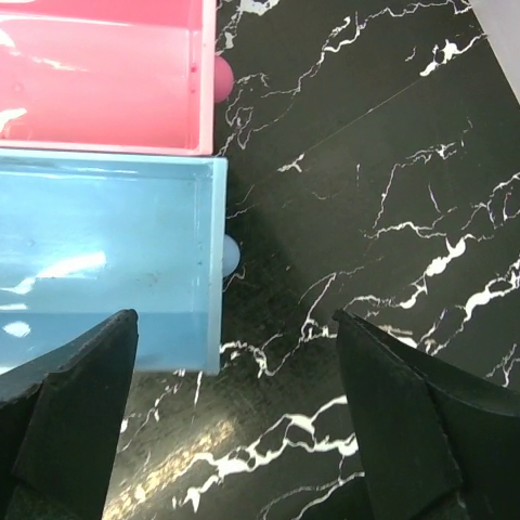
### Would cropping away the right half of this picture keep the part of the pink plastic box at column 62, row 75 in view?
Yes

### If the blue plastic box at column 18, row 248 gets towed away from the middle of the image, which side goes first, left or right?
Left

